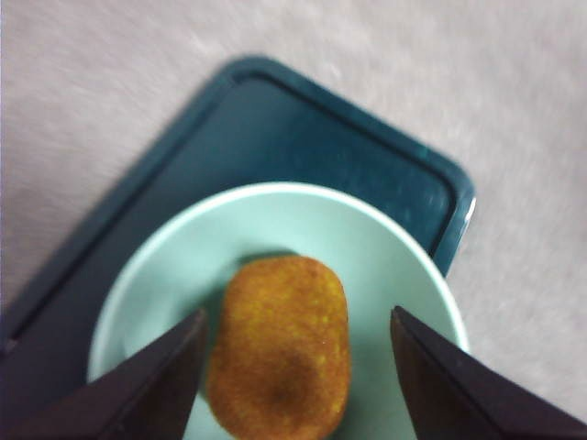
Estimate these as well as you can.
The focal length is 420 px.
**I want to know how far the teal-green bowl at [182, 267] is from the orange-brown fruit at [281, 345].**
About 5.2 centimeters

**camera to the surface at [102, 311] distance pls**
About 18.4 centimeters

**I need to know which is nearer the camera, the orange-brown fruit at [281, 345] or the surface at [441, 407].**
The surface at [441, 407]

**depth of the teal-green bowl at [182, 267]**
About 16.8 centimeters

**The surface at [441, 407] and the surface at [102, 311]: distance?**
About 15.1 centimeters

